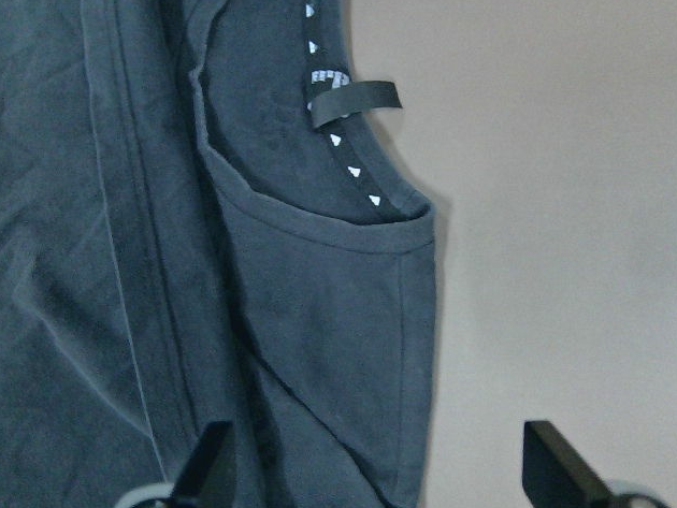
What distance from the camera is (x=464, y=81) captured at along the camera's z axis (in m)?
0.285

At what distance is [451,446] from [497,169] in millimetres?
149

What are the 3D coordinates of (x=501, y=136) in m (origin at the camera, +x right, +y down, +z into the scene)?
(0.091, -0.065, 0.277)

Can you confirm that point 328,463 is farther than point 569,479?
Yes

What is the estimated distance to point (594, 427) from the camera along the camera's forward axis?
9.60 inches

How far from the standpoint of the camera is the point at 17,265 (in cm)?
29.5

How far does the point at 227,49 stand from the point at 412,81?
113mm

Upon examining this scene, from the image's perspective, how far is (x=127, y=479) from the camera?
0.275 meters

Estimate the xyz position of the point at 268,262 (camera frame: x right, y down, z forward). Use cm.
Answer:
(-3.9, 0.5, 27.5)

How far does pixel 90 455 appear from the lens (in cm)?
27.8

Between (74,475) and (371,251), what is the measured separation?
0.207 meters

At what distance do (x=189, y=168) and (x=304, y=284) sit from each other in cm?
9.3

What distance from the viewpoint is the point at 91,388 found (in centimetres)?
28.3

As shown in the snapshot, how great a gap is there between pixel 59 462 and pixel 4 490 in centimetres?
3.5

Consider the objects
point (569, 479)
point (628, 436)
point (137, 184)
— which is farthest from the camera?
point (137, 184)

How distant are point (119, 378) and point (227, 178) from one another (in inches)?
4.96

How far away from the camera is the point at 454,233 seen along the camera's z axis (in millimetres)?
275

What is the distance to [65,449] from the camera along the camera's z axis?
0.920ft

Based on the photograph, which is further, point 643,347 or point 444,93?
point 444,93

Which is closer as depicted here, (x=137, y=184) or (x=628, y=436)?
(x=628, y=436)

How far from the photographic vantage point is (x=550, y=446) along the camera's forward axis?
0.121 metres

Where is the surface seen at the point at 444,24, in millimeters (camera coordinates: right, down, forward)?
(62, -135, 291)

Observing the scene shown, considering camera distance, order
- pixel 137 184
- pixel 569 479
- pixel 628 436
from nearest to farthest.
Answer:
pixel 569 479
pixel 628 436
pixel 137 184
